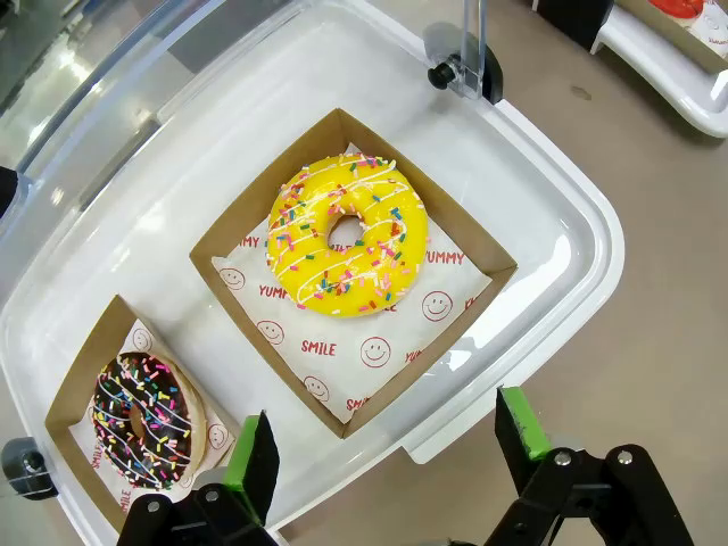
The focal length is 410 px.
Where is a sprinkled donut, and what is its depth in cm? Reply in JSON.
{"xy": [155, 457], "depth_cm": 21.1}
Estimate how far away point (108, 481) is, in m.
0.245
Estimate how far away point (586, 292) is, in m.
0.205
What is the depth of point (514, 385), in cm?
20.3
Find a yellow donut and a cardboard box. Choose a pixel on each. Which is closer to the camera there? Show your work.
Yellow donut: at (362, 279), depth: about 21.2 cm
Cardboard box: at (330, 137), depth: about 24.0 cm
Compare the depths: 21.2 < 24.0
Closer to the camera: yellow donut
